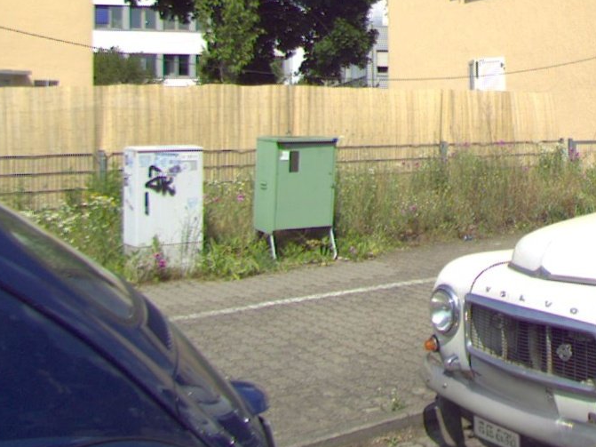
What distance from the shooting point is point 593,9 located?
1595 centimetres

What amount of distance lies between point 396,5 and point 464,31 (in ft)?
10.7

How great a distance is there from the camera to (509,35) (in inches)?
725

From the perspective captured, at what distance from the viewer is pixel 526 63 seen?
59.0ft

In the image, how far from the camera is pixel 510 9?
60.1 feet

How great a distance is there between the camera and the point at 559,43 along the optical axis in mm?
16967

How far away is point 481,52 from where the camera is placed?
1942cm

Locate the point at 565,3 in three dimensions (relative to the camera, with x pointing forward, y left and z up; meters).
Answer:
(16.69, -5.26, 4.17)

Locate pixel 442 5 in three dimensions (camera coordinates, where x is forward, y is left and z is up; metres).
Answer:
(20.71, -3.41, 4.98)

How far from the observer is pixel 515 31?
59.8 feet

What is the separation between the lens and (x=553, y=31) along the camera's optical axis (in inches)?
672

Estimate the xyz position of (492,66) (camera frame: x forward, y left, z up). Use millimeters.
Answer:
(18859, -4221, 3267)

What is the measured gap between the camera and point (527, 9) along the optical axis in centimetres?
1779
